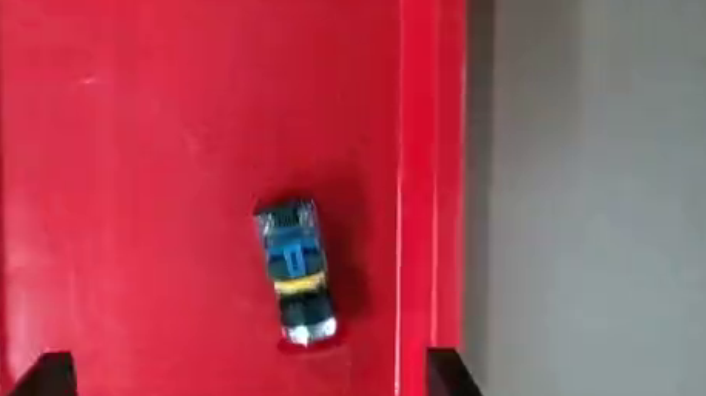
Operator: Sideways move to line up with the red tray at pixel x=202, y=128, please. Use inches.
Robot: Estimate: 1.4 in left.
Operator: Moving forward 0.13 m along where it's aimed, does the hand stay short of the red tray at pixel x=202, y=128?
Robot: yes
